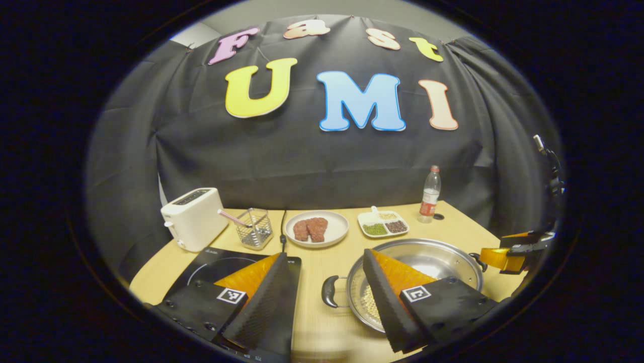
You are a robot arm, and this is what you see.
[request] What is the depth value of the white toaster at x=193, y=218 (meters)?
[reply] around 0.369 m
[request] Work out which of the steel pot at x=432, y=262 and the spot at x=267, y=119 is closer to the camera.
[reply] the steel pot at x=432, y=262
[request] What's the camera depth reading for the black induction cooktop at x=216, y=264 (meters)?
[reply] around 0.288 m
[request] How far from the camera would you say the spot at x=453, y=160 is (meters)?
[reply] around 0.567 m
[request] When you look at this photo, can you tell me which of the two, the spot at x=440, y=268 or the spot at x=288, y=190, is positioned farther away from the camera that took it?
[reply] the spot at x=288, y=190
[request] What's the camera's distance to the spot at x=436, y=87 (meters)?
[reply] around 0.490 m
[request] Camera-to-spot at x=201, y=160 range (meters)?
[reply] around 0.620 m
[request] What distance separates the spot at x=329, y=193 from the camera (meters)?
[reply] around 0.669 m
